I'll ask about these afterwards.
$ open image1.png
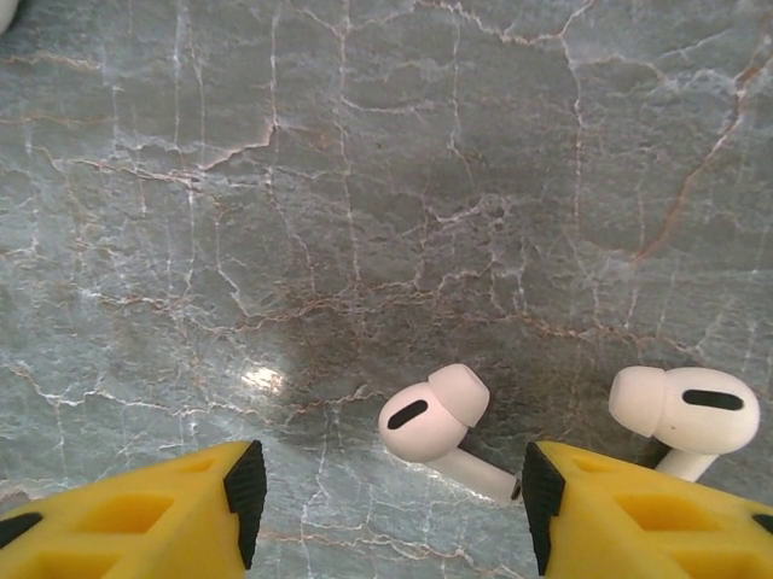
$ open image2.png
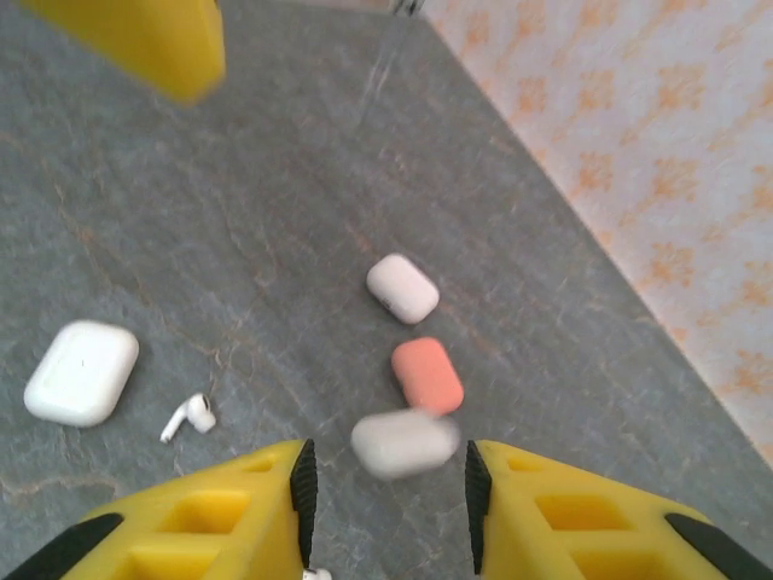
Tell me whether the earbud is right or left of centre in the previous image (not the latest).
right
